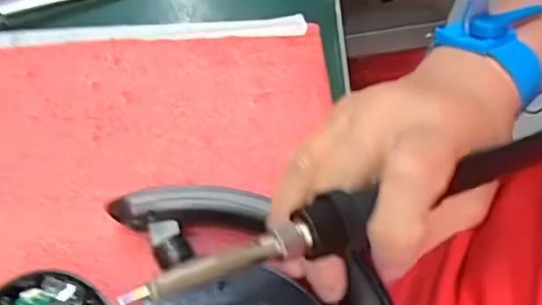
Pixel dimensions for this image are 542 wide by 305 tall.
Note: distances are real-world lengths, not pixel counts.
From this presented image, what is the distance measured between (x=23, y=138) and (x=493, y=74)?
226mm

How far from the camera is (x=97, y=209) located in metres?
0.267

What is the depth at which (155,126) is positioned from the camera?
0.286 m

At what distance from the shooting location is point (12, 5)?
315mm

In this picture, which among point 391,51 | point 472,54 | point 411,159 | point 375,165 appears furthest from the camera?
point 391,51

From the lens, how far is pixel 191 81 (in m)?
0.297

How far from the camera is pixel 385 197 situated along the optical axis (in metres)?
0.199

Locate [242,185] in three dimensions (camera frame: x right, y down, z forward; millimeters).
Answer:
(-14, 16, 277)

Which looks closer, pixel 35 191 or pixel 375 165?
pixel 375 165

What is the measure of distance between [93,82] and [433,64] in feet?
0.551

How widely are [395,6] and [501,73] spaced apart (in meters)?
0.417

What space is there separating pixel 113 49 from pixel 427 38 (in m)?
0.489

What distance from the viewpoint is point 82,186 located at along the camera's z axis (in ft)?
0.892

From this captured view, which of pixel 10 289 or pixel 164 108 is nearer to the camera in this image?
pixel 10 289

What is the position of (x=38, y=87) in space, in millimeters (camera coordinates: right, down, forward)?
(-119, -33, 292)

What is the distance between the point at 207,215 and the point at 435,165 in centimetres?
9.9

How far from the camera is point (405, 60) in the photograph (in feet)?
2.316

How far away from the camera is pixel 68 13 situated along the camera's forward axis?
322 millimetres

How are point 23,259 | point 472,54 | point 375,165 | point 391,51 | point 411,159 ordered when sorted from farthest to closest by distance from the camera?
1. point 391,51
2. point 472,54
3. point 23,259
4. point 375,165
5. point 411,159

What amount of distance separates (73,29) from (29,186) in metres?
0.098

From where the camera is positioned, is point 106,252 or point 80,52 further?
point 80,52

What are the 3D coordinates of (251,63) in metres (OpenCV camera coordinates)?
(-0.010, -0.046, 0.302)

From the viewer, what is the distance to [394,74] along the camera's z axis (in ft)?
2.327
